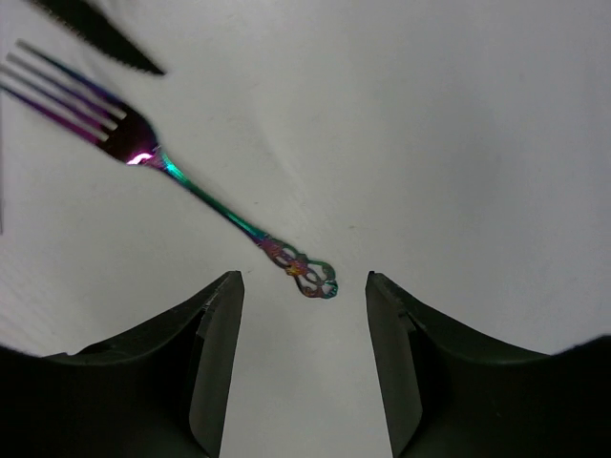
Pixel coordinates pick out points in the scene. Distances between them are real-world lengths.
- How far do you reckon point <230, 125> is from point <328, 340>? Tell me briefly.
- Just about 15.8 cm.
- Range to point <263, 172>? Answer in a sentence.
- The camera is 20.8 cm from point <263, 172>.
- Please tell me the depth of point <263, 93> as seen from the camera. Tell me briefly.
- 19.4 cm from the camera.
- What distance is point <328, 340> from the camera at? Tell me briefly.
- Roughly 26.2 cm from the viewpoint.
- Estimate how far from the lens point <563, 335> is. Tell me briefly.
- Around 33.2 cm.
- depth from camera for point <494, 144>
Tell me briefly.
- Approximately 24.3 cm.
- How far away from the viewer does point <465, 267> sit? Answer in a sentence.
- It's about 27.3 cm away.
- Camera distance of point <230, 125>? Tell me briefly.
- Roughly 19.5 cm from the viewpoint.
